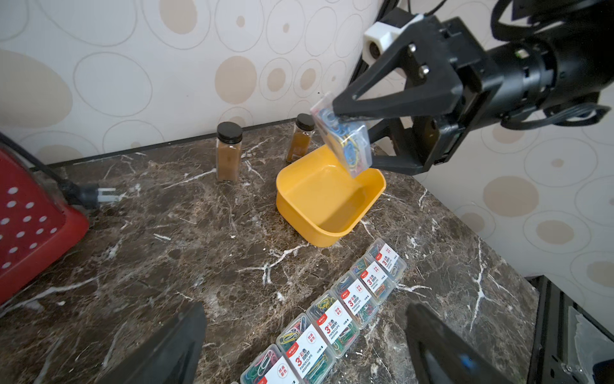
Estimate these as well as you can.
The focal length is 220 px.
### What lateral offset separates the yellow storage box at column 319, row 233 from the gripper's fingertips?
Right by 25mm

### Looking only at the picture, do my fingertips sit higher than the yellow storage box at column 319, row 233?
No

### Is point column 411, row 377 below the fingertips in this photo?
Yes

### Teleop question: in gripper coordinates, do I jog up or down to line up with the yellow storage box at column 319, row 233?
Down

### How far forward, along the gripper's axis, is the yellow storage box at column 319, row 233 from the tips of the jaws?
Around 222mm

